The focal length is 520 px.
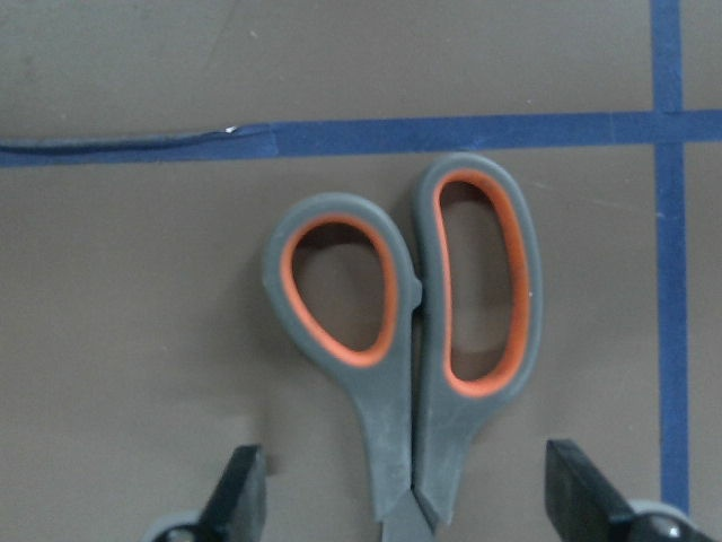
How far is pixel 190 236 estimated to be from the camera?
14.8 cm

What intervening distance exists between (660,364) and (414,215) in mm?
93

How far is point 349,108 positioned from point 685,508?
166mm

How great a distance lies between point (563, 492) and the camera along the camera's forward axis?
136 mm

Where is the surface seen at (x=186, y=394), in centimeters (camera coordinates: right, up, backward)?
(-5.0, -3.5, -15.1)

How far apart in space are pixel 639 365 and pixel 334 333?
0.318 feet

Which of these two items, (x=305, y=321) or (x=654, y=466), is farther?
(x=654, y=466)

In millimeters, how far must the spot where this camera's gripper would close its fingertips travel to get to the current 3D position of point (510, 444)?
34

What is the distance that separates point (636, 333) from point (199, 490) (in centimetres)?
14.2

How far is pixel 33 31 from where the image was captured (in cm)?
14.0

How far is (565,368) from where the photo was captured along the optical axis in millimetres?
163

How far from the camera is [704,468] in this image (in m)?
0.170

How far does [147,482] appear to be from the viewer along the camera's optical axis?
15.1cm

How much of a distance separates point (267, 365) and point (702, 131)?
0.152 metres

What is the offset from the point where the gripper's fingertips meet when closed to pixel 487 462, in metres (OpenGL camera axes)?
(0.026, -0.001, -0.001)

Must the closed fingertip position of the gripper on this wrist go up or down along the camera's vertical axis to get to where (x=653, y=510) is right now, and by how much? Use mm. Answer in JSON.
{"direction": "down", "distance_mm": 19}

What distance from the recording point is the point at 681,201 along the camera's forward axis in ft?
0.538

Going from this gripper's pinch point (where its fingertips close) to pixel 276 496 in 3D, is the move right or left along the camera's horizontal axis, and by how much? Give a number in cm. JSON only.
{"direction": "left", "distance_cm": 3.8}

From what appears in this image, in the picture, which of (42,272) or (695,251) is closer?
(42,272)

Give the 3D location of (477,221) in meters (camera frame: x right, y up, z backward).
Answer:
(0.034, 0.015, -0.157)

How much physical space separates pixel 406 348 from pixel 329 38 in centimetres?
9.0

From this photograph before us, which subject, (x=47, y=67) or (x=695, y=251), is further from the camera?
(x=695, y=251)

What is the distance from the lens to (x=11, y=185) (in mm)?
142

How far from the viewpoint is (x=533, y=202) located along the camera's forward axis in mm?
159

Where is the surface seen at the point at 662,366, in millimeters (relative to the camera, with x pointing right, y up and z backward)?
(96, -30, -166)
